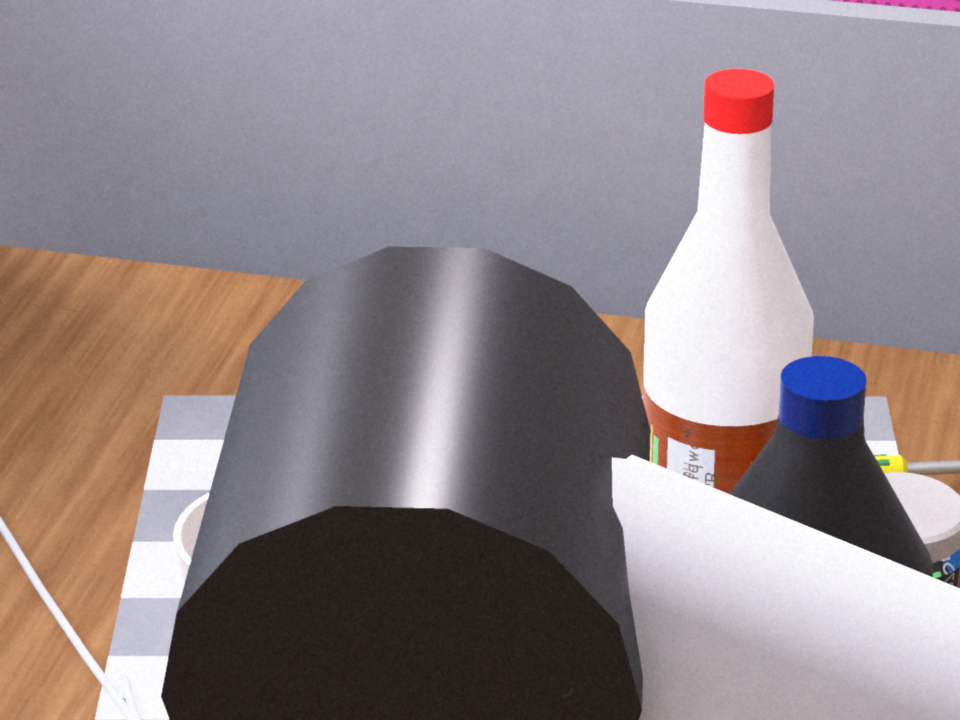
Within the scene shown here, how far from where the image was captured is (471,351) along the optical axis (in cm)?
64.3

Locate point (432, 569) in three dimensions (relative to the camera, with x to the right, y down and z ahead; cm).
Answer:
(-1.0, 4.4, 59.6)

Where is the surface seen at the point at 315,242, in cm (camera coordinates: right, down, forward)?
(-10.4, -7.4, 177.0)

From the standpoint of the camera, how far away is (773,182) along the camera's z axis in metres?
1.672

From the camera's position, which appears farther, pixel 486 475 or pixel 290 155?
pixel 290 155

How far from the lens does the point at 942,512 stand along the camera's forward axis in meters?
1.267

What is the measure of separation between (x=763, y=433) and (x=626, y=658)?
66.7 centimetres

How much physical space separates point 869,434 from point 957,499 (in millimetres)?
256

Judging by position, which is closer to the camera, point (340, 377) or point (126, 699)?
point (340, 377)

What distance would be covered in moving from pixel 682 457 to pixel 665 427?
0.016 metres

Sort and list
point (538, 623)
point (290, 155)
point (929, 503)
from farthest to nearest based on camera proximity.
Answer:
point (290, 155) > point (929, 503) > point (538, 623)

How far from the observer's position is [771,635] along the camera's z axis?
624 mm

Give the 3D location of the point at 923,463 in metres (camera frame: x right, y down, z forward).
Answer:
(0.234, 0.055, 1.485)

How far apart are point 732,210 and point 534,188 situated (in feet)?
1.614

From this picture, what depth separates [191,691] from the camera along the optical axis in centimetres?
61.7

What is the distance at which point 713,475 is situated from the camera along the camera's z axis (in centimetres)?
127.3

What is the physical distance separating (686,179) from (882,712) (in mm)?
1081

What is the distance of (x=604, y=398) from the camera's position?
666mm

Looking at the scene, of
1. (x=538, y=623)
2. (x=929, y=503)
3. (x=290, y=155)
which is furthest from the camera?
(x=290, y=155)

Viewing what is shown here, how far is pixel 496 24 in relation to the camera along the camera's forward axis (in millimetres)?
1663

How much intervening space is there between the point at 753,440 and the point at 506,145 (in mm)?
481

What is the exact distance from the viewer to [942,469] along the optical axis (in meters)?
1.484
